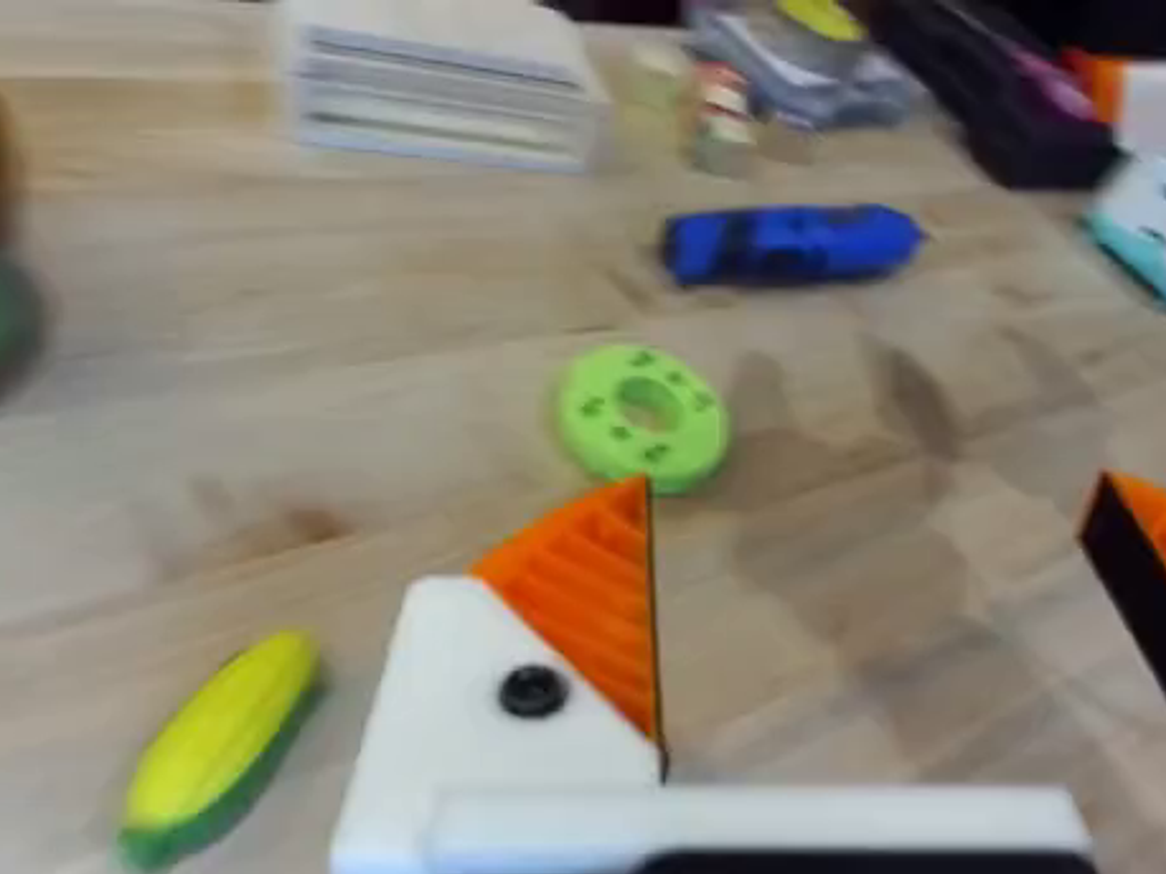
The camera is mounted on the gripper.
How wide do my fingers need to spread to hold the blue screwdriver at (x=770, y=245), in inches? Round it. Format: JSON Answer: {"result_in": 2}
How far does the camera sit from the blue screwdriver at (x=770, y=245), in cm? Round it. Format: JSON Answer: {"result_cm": 58}
